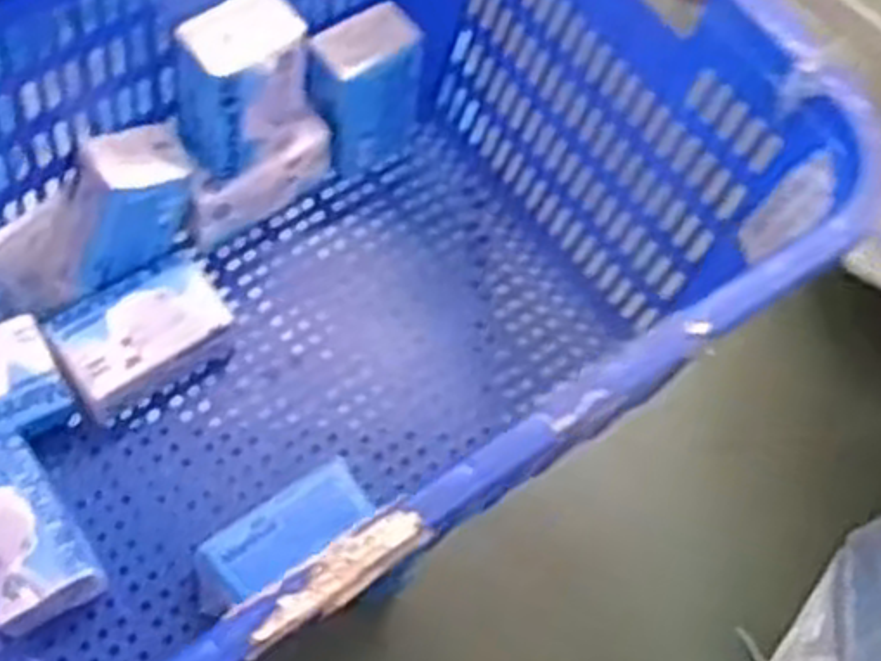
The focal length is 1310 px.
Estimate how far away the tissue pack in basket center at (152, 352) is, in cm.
113.3
